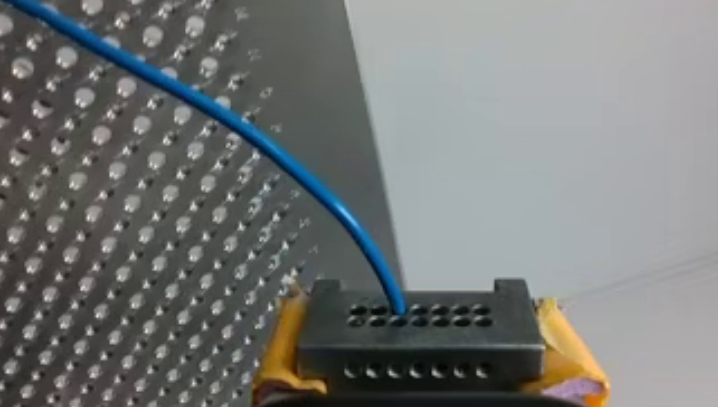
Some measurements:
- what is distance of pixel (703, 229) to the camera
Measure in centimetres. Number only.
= 133.4
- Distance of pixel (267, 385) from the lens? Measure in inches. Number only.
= 4.4
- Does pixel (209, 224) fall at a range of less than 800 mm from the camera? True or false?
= True
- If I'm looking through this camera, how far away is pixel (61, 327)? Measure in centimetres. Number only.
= 39.6
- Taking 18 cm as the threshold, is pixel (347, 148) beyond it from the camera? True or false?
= True
